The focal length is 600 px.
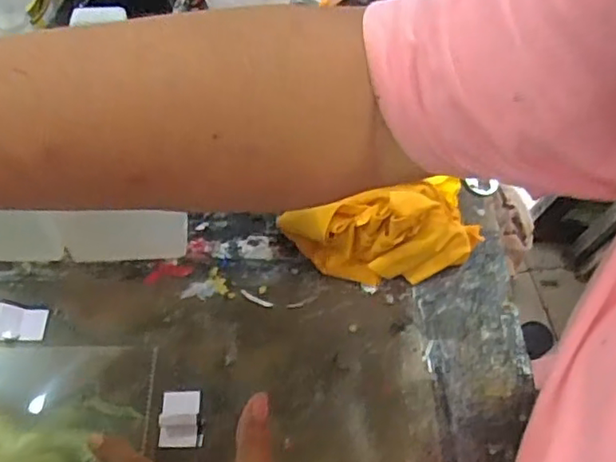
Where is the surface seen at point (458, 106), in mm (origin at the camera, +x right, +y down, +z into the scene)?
(63, -52, 252)

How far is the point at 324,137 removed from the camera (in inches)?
10.02

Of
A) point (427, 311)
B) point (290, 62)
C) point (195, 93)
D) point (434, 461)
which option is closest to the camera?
point (195, 93)

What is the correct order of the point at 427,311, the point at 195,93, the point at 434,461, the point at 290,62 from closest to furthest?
the point at 195,93
the point at 290,62
the point at 434,461
the point at 427,311

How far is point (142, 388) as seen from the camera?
0.442 m

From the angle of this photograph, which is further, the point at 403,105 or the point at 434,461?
the point at 434,461

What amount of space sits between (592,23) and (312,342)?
1.041ft

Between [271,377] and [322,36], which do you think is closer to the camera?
[322,36]

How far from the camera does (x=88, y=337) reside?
18.46 inches

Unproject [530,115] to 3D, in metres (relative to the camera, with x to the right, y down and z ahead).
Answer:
(0.091, -0.047, 0.244)

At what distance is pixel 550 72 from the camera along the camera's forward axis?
235mm

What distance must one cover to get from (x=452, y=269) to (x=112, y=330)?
28.5 centimetres

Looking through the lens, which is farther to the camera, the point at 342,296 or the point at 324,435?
the point at 342,296

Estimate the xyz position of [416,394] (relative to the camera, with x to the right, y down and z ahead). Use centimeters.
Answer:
(8.3, 12.5, 45.4)

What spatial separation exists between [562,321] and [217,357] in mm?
1164

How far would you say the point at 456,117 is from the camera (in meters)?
0.255

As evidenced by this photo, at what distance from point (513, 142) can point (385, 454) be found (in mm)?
264

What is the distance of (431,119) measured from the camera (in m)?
0.260

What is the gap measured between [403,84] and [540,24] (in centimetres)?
5.8

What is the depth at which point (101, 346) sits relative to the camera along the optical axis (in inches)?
18.16

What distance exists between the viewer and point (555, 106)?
0.240 m

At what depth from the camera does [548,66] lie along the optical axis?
0.770 ft

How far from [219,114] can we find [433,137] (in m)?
0.102
